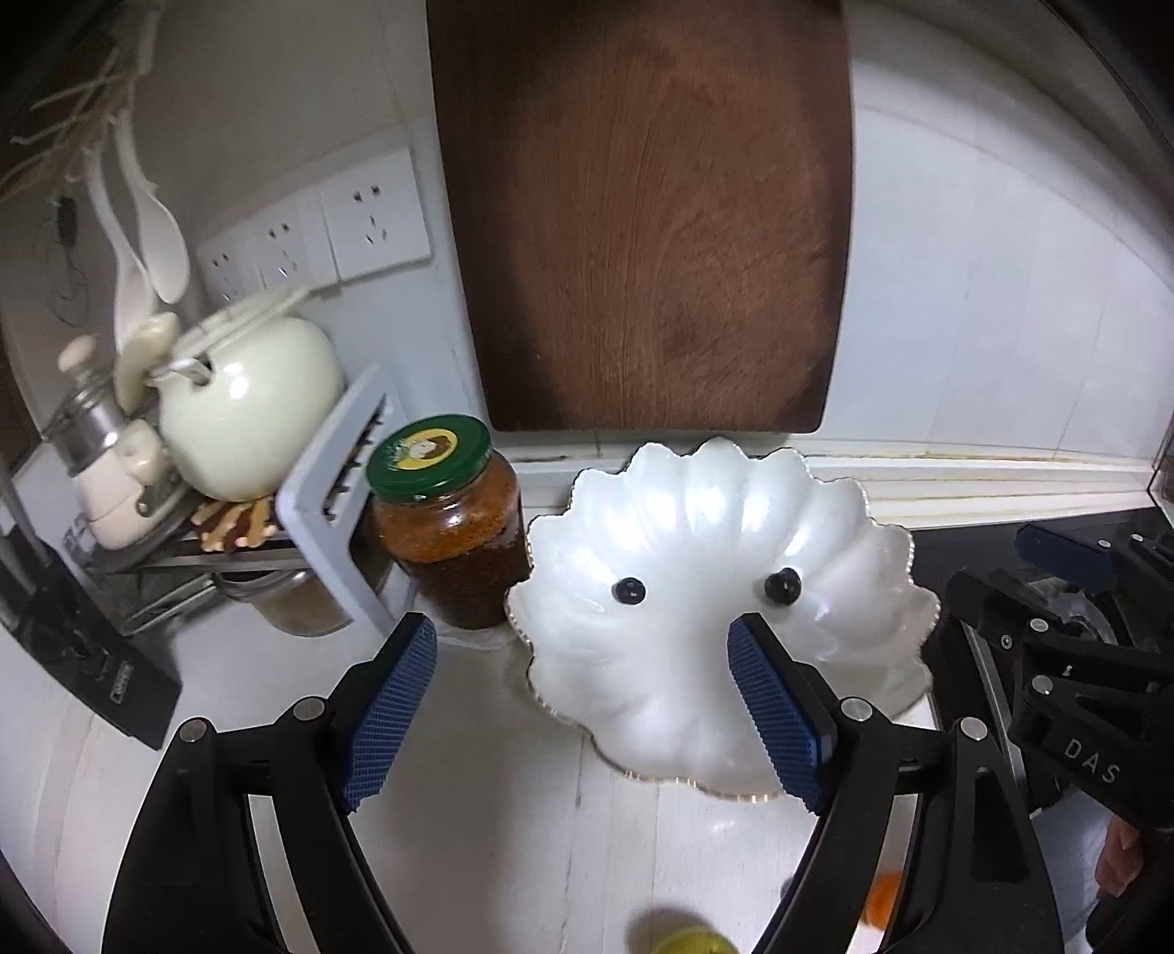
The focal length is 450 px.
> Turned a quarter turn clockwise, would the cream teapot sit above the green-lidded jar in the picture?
yes
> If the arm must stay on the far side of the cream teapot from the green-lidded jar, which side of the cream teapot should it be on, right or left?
left
